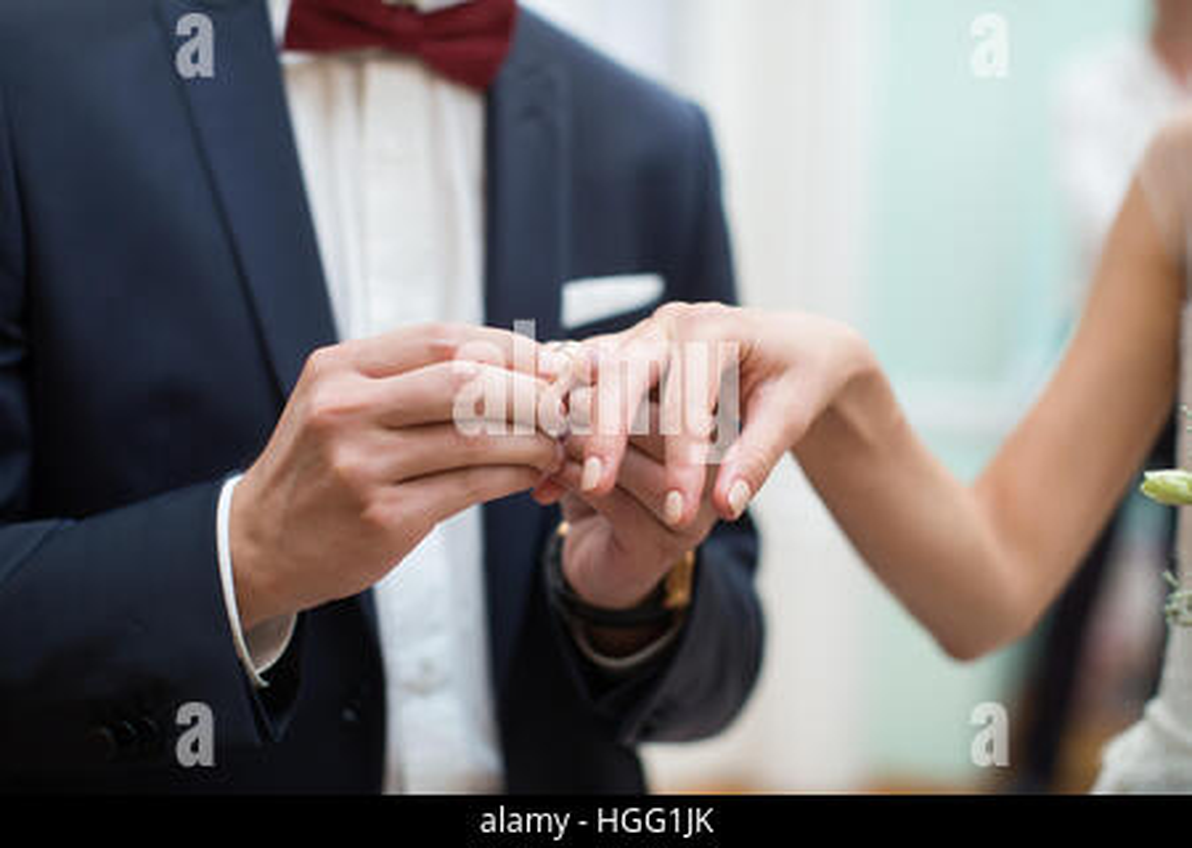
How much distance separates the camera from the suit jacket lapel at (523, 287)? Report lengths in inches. 35.5 in, roughly.
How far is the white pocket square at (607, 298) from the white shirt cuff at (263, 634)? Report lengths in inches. That's roughly 9.8 in.
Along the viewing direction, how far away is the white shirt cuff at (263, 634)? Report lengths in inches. Approximately 32.4 in.
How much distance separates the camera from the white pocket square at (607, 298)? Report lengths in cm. That's 92.5 cm.
